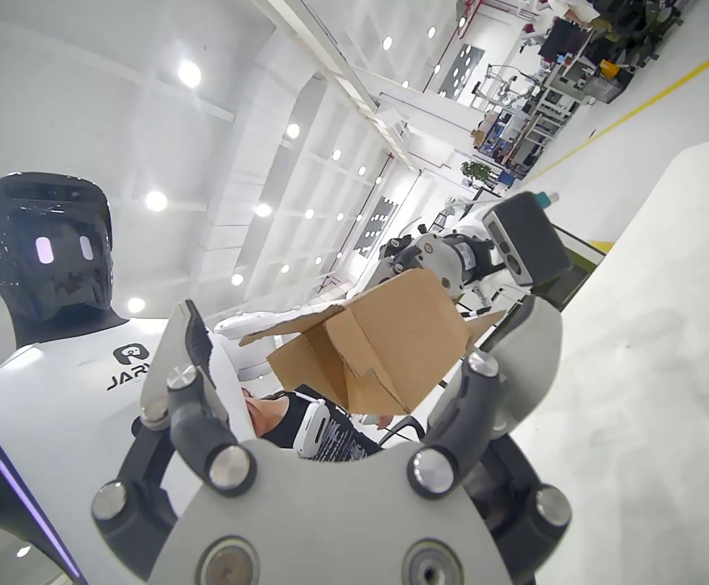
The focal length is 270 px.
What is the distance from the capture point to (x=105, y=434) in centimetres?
24.0

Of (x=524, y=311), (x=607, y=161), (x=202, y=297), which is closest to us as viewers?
(x=524, y=311)

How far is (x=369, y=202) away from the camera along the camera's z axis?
295.15 inches

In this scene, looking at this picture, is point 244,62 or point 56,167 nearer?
point 56,167

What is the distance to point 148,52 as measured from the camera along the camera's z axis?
2891 mm

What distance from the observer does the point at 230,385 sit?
37.2 cm

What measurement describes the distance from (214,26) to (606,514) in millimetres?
5344

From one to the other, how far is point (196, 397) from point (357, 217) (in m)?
7.835

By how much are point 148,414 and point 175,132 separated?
489.8 cm

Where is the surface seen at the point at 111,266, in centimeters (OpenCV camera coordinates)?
(-40.9, -4.2, 41.6)

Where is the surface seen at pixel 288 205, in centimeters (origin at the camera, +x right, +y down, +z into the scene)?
(-146.8, -185.1, 564.3)

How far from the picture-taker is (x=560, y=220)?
243.5cm

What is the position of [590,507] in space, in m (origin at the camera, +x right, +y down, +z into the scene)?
(0.256, 0.233, 0.282)

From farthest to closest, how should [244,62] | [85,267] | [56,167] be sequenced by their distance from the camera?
[244,62], [56,167], [85,267]

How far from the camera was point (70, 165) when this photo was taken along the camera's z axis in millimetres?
2871

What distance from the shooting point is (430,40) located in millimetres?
5542

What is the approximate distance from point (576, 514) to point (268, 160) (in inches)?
205.67

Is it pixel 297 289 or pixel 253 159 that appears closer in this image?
pixel 253 159

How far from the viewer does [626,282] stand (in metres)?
0.421

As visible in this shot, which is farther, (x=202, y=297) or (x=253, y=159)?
(x=202, y=297)

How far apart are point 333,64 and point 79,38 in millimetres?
3439

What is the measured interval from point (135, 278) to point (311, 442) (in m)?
4.758

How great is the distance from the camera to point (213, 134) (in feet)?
12.952
